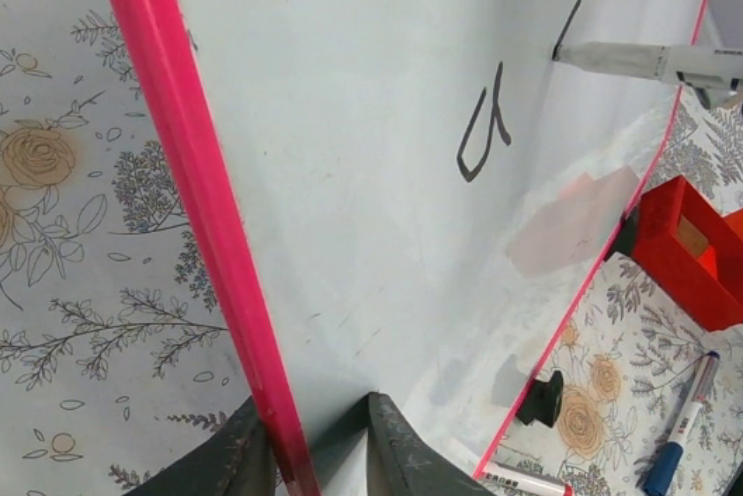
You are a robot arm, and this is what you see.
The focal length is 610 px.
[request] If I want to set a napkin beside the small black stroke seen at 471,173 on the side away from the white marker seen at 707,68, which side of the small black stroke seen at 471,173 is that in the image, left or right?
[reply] Left
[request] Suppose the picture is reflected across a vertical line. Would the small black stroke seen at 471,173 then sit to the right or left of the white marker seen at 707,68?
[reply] Right
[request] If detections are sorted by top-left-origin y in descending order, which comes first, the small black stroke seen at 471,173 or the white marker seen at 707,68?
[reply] The small black stroke
